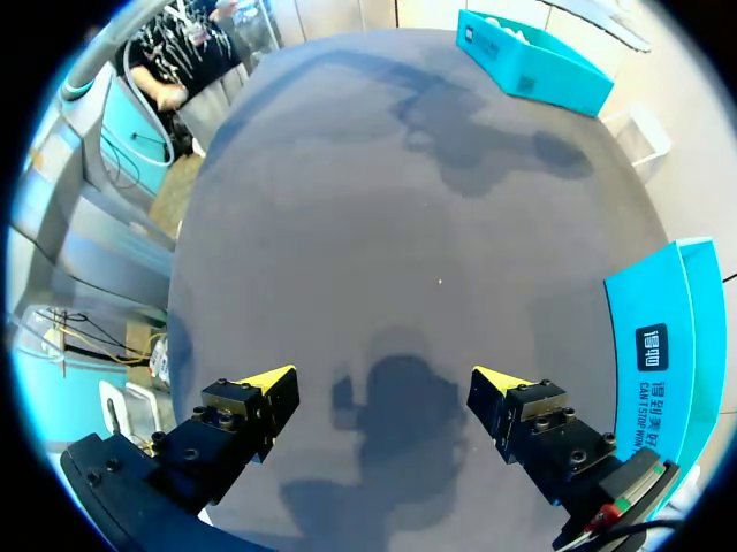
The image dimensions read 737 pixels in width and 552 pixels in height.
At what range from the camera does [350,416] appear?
22.0 cm

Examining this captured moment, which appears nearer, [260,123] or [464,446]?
[464,446]

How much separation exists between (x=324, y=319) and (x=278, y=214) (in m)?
0.155

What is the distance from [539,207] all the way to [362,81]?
421mm

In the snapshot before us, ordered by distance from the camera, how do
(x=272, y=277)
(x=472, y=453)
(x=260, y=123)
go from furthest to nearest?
(x=260, y=123), (x=272, y=277), (x=472, y=453)

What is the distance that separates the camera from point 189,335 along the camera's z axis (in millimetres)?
253

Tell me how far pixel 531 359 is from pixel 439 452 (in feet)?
0.461

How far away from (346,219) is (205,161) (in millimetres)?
369

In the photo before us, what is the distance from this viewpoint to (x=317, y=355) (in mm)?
239

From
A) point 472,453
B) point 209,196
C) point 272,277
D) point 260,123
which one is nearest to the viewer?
point 472,453

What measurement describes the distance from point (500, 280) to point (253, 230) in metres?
0.313

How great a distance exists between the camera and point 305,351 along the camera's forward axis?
9.48 inches

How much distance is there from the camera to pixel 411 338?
23.8cm

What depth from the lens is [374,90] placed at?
35.8cm

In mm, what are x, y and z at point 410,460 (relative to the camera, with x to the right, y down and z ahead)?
(27, 186, 202)

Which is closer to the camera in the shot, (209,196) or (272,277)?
(272,277)

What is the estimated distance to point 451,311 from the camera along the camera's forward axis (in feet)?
0.795

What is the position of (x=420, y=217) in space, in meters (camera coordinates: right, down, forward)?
(0.042, -0.076, 0.273)

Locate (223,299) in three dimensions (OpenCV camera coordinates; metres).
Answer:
(-0.208, 0.022, 0.263)

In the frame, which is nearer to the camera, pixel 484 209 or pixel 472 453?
pixel 472 453

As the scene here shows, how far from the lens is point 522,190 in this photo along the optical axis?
277mm

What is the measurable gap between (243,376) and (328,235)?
19.9 centimetres

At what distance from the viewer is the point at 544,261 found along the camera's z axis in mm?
249
